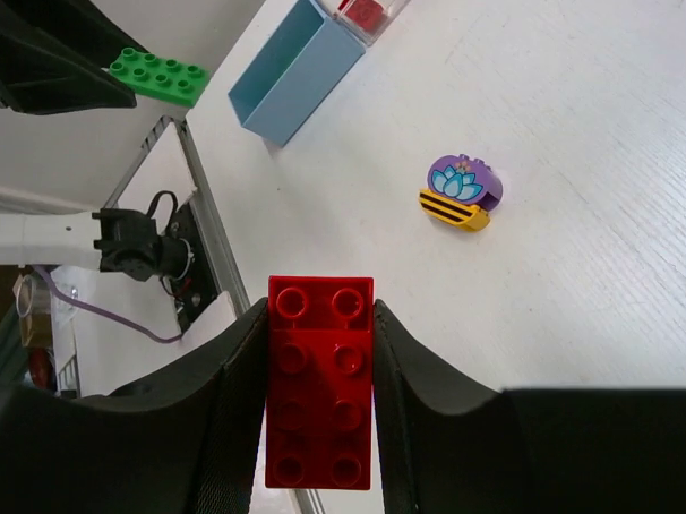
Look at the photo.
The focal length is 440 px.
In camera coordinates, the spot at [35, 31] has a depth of 27cm.
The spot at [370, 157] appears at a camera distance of 51cm.
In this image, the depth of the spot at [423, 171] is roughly 46cm.
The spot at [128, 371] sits 78cm from the camera.
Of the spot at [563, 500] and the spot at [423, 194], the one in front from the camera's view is the spot at [563, 500].
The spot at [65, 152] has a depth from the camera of 84cm.
